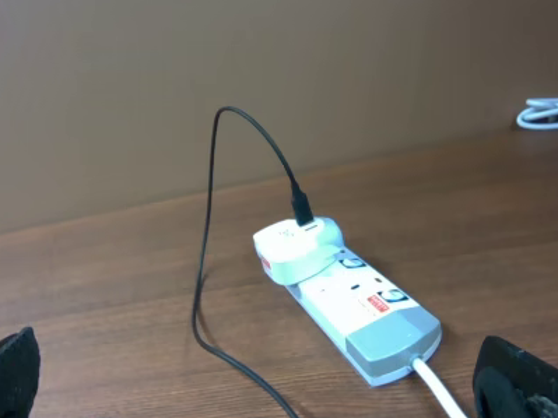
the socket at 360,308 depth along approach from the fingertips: 19.6 cm
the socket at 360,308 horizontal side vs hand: right
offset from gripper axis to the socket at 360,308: 7.4 cm to the right, 14.5 cm down
